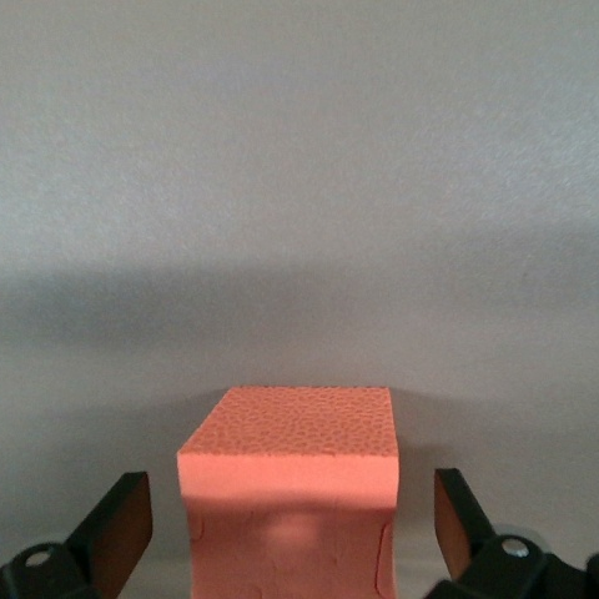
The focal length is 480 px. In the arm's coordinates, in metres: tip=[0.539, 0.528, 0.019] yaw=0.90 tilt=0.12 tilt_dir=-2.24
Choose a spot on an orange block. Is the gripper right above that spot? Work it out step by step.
Orange block: pixel (290, 499)
Spot straight below the gripper: (293, 477)
Offset right in the image ≈ 0.006 m
Offset up in the image ≈ 0.011 m (as if seen from straight overhead; perspective puts the point's pixel below the landing spot)
Image right, in the arm's axes = (cos(yaw), sin(yaw)) = (cos(0.90), sin(0.90)) = (0.622, 0.783)
Image up, in the arm's axes = (-sin(yaw), cos(yaw)) = (-0.783, 0.622)
Move = offset right · image right + offset up · image up = 0.006 · (0.622, 0.783) + 0.011 · (-0.783, 0.622) = (-0.005, 0.012) m
Target = tip + move = (0.539, 0.528) + (-0.005, 0.012) = (0.534, 0.540) m
Distance to move = √((-0.005)² + 0.012²) = 0.013 m
Lined up (within 0.02 m)? 0.013 < 0.02, so yes
